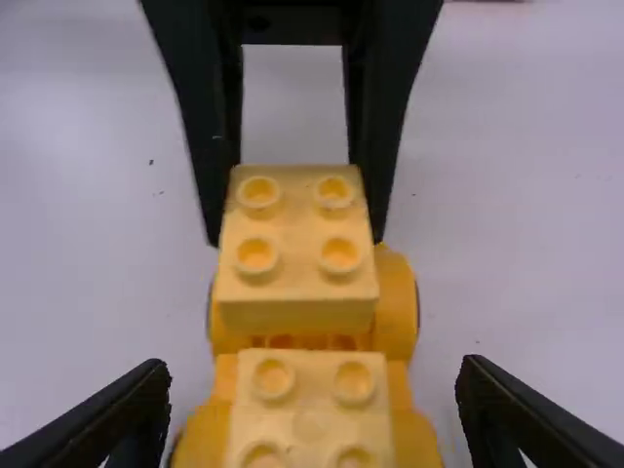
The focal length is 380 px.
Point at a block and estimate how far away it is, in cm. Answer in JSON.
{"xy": [297, 273], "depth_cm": 7.7}
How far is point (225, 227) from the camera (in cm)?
8.3
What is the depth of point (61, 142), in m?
0.196
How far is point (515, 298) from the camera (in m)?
0.139
